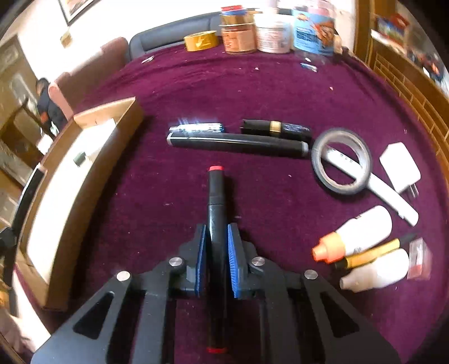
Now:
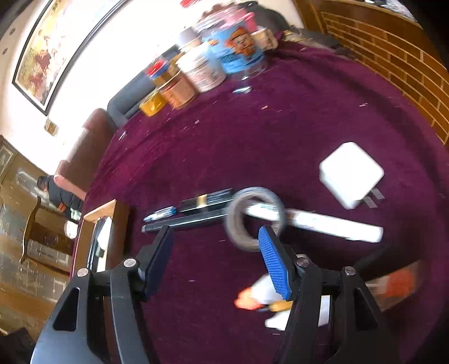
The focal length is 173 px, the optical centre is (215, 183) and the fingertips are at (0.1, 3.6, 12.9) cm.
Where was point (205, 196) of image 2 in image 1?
[278, 123]
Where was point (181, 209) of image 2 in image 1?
[243, 126]
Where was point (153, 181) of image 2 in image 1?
[190, 97]
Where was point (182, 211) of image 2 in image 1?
[244, 129]
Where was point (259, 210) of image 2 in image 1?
[338, 159]
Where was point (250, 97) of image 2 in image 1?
[315, 74]
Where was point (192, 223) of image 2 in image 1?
[257, 145]
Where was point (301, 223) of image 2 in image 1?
[372, 188]
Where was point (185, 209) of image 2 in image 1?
[249, 127]
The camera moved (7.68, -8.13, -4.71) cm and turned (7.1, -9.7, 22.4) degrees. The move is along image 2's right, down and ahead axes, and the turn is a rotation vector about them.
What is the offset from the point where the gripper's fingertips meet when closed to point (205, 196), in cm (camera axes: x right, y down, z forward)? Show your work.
In image 1: (278, 123)
Lens distortion: small
Without the rotation = (278, 123) rotated by (-7.1, 9.7, -22.4) degrees = (284, 117)
Shift in x = 284 - 205 = 79 px
Pixels from centre = 284 - 215 = 69 px
Depth = (focal length * move right - pixels from centre * move ahead) / shift = (173 * 7.68 - 69 * (-4.71)) / 79 = (1328.64 - (-324.99)) / 79 = 1653.63 / 79 = 20.9 cm
Right of the camera = (x - centre x) * depth / focal length = (205 - 215) * 20.9 / 173 = -1.2 cm
Down from the camera = (y - centre y) * depth / focal length = (196 - 183) * 20.9 / 173 = 1.6 cm
From the fingertips = (right, down, depth) - fingertips = (-1.2, 1.6, 20.9) - (0.1, 3.6, 12.9) = (-1.3, -2.0, 8.0) cm
Between the fingers? no
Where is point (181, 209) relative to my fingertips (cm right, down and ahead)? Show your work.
In image 1: (243, 126)
Lens distortion: small
Without the rotation = (243, 126) rotated by (-7.1, 9.7, -22.4) degrees = (252, 135)
Shift in y = 135 - 209 = -74 px
Pixels from centre = 135 - 183 = -48 px
Depth = (focal length * move down - pixels from centre * move ahead) / shift = (173 * (-8.13) - (-48) * (-4.71)) / (-74) = (-1406.49 - 226.08) / (-74) = -1632.57 / (-74) = 22.1 cm
Right of the camera = (x - centre x) * depth / focal length = (181 - 215) * 22.1 / 173 = -4.3 cm
Down from the camera = (y - centre y) * depth / focal length = (209 - 183) * 22.1 / 173 = 3.3 cm
From the fingertips = (right, down, depth) - fingertips = (-4.3, 3.3, 22.1) - (0.1, 3.6, 12.9) = (-4.4, -0.3, 9.2) cm
Between the fingers? no
